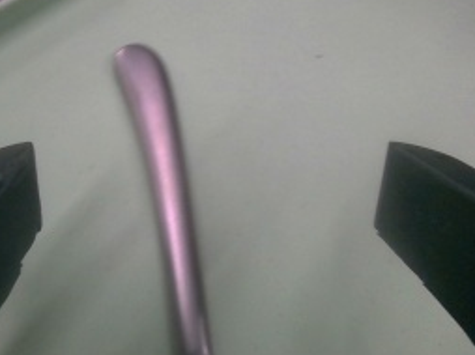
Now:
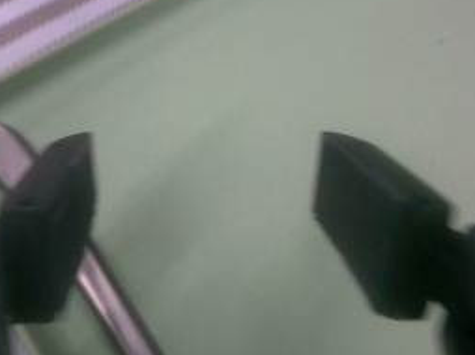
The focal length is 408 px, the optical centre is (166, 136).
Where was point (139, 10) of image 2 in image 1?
out of view
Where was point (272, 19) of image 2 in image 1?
[124, 42]
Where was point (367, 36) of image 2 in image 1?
[235, 56]
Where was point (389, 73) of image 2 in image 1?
[259, 100]
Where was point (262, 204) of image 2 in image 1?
[100, 283]
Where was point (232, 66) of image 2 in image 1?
[72, 105]
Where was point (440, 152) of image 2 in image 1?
[311, 191]
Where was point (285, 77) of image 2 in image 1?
[136, 115]
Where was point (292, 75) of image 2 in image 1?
[146, 111]
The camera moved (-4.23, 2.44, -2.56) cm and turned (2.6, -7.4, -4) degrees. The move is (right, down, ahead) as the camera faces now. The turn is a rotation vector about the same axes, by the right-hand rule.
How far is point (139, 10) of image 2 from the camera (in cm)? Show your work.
In image 1: out of view, so can't triangulate
Depth ≈ 17.3 cm
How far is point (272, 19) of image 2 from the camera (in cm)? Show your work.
In image 1: (124, 42)
Lens distortion: small
Corrected for the turn = (124, 42) rotated by (-2.6, 7.4, 4) degrees = (183, 61)
Disparity in x = 183 - 272 = -89 px
Pixels from centre = 183 - 166 = 17 px
Depth = (focal length × move right - pixels from centre × move ahead) / disparity = (408 × (-4.23) - 17 × (-2.56)) / (-89) = (-1725.84 - (-43.52)) / (-89) = -1682.32 / (-89) = 18.9 cm
